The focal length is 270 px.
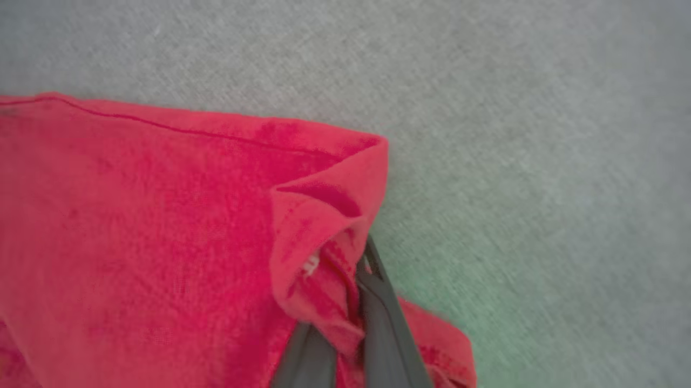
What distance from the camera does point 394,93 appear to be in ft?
0.351

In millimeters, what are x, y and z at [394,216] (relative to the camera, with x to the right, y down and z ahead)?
(20, 10, 106)

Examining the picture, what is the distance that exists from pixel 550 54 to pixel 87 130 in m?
0.189

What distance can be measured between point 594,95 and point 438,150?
0.257ft

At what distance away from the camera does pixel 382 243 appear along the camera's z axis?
106 mm

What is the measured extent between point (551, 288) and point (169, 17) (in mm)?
192

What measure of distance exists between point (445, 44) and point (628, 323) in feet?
0.483

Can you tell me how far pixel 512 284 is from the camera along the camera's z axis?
0.109m

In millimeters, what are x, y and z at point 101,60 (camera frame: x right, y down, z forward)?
(-97, -53, 101)

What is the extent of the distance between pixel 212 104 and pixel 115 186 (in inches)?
1.81

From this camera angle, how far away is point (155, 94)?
10.2 cm

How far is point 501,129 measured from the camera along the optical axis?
11.0 centimetres

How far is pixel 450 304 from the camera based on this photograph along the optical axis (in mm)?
107

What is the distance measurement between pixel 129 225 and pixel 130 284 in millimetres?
22

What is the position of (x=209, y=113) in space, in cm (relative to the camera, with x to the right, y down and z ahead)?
(-4.9, -2.8, 9.5)

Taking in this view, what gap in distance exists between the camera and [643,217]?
11.5 centimetres

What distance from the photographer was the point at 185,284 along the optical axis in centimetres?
9.6

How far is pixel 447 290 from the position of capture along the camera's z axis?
0.352ft
